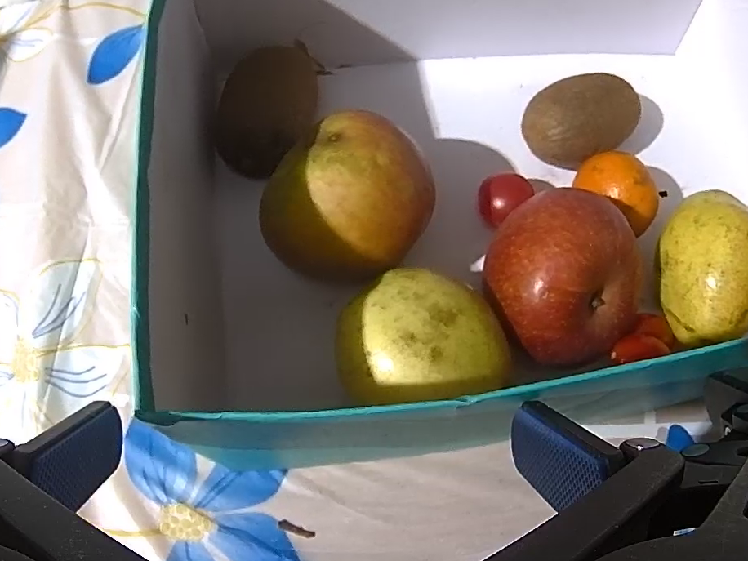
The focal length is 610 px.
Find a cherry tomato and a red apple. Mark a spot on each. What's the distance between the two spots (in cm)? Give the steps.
Cherry tomato: at (500, 193), depth ≈ 25.6 cm
Red apple: at (564, 269), depth ≈ 20.0 cm
Difference across the image ≈ 3.3 cm
Depth difference = 25.6 - 20.0 = 5.6 cm
Total distance = √(difference across the image² + depth difference²) = √(3.3² + 5.6²) = 6.5 cm
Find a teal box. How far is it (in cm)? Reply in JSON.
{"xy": [442, 8], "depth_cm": 28.4}
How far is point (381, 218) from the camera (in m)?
0.216
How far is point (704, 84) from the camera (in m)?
0.294
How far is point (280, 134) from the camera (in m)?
0.270
